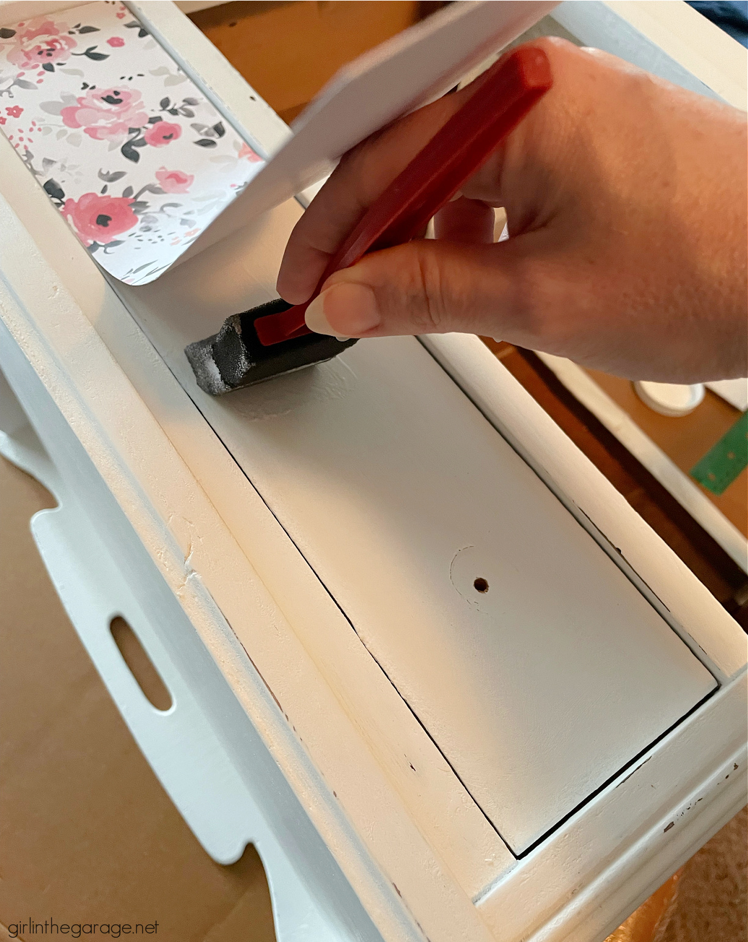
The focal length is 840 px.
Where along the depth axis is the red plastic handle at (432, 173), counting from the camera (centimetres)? 23.1 centimeters.
